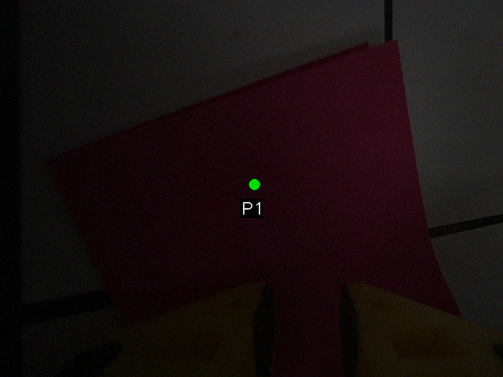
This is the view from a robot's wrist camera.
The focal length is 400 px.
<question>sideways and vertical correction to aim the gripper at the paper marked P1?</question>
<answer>Slide 0.5 inches left and 0.9 inches up.</answer>
